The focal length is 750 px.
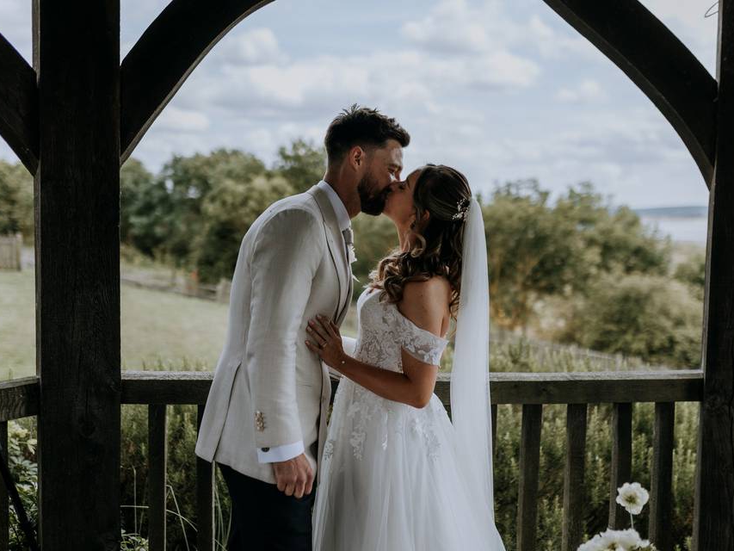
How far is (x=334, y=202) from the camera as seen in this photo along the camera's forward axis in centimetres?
194

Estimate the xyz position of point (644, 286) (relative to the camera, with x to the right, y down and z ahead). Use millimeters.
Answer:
(3501, 136, 9443)

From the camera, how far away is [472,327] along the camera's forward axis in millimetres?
2044

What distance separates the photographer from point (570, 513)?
2.35 metres

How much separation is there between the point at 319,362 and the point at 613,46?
1.31 metres

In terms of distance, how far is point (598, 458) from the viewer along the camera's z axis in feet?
10.8

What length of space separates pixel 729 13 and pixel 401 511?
5.78ft

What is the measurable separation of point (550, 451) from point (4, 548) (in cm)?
227

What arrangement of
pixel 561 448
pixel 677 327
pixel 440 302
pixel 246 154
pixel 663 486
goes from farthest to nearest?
pixel 246 154 → pixel 677 327 → pixel 561 448 → pixel 663 486 → pixel 440 302

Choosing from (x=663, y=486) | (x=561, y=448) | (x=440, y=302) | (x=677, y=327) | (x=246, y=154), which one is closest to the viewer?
(x=440, y=302)

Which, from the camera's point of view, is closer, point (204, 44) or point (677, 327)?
point (204, 44)

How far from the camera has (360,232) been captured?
30.4 feet

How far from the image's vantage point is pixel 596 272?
10.0 metres

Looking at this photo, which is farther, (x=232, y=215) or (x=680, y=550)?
(x=232, y=215)

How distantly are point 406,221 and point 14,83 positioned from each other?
3.70 ft

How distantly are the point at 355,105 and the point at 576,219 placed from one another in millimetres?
8459

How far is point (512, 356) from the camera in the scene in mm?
4328

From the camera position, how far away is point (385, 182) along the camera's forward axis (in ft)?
6.67

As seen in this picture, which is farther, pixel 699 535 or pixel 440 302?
pixel 699 535

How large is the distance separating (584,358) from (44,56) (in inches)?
139

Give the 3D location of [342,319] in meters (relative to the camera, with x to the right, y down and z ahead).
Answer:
(-0.07, 0.12, 1.98)

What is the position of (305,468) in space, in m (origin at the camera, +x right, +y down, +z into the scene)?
(-0.15, 0.46, 1.79)

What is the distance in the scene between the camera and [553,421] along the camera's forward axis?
12.1 feet
